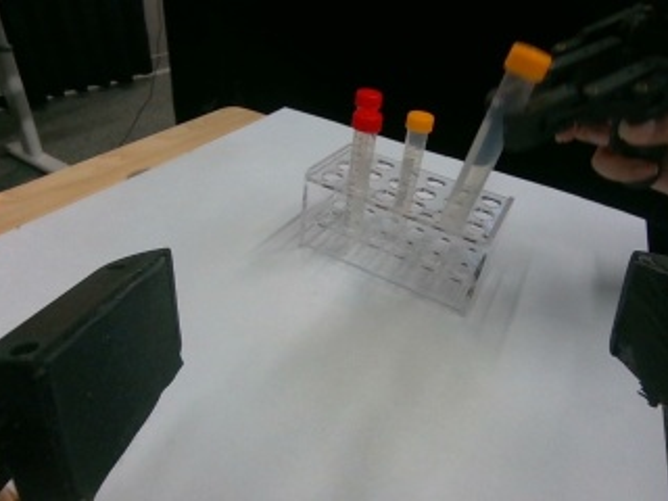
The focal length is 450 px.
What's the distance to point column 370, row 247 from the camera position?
38.0 cm
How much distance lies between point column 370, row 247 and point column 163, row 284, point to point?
30.2 cm
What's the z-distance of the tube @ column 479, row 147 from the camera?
25.1 cm
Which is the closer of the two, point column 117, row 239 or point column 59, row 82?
point column 117, row 239
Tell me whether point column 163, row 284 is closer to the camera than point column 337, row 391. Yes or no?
yes
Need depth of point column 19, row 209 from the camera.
44.1 cm
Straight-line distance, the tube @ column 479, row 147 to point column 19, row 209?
42.5 cm
